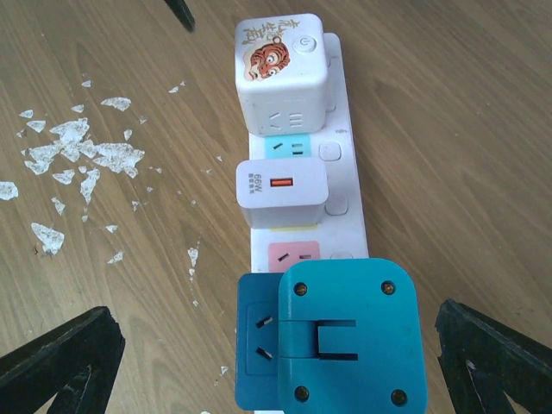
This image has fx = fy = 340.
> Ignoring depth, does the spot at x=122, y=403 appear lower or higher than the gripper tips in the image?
lower
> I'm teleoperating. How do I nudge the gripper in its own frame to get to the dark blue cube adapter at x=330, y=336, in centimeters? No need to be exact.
right: 2 cm, down: 3 cm and forward: 2 cm
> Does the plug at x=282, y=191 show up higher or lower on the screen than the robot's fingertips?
higher
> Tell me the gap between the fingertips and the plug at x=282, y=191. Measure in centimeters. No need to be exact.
10 cm
